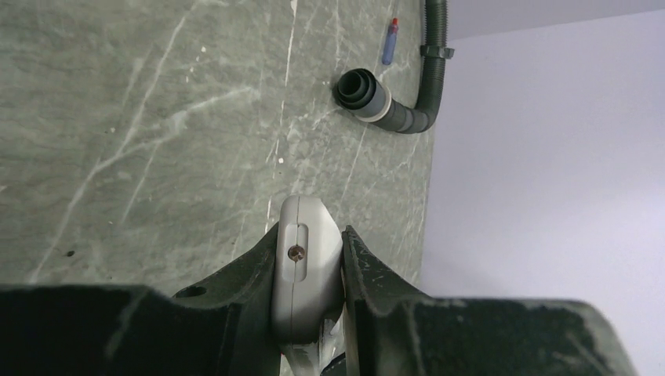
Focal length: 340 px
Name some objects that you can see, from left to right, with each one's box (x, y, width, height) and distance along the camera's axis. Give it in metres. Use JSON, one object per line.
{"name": "black corrugated hose", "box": [333, 0, 120, 134], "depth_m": 0.392}
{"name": "blue red screwdriver", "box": [382, 18, 16, 47], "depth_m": 0.554}

